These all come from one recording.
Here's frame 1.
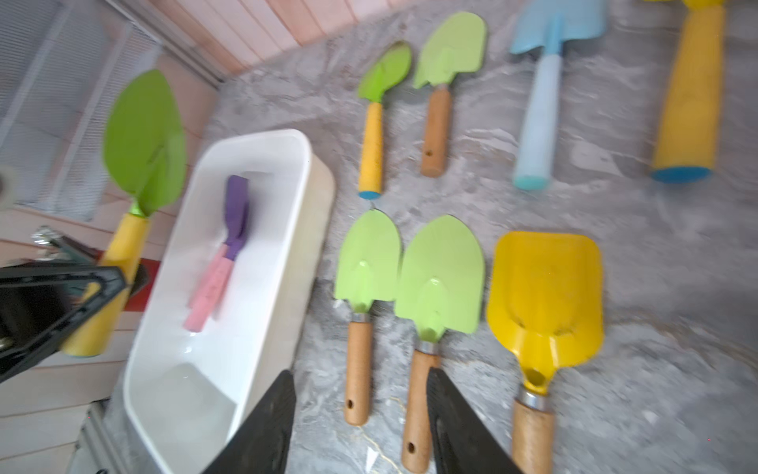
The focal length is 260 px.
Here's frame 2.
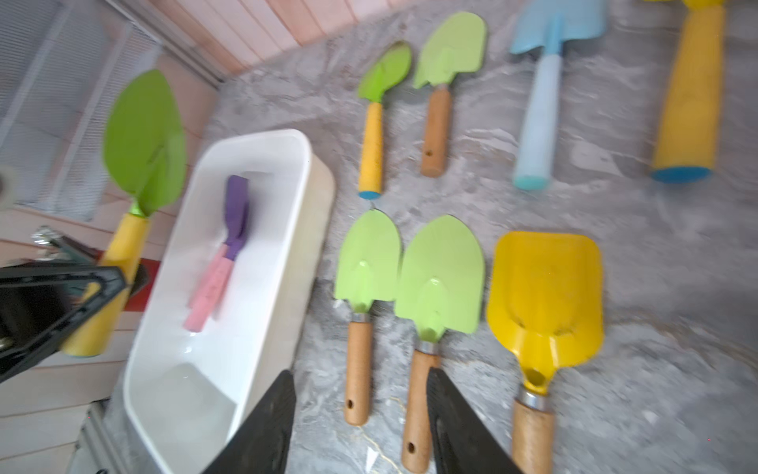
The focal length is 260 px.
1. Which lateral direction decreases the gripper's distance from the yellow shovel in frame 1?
right
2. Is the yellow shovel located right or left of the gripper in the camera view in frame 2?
right
